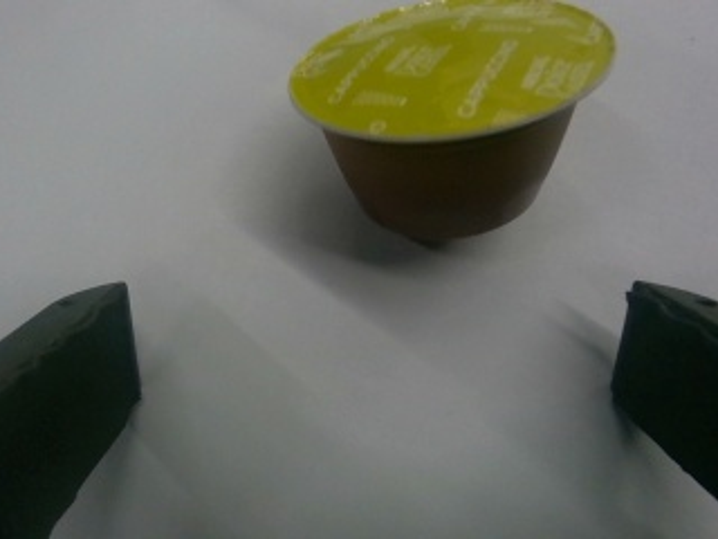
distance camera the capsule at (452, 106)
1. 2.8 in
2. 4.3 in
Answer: 1. 2.8 in
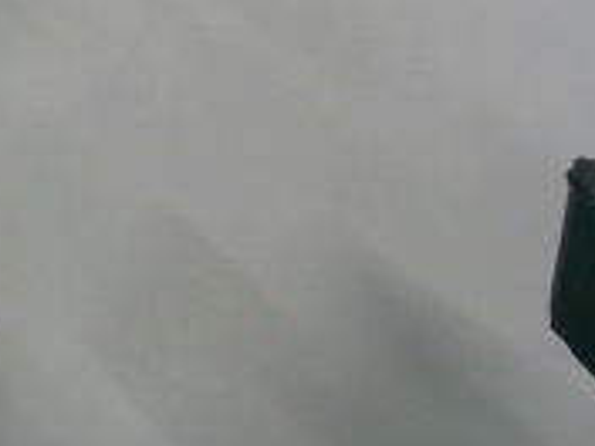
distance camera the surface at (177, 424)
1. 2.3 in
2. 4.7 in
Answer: 2. 4.7 in
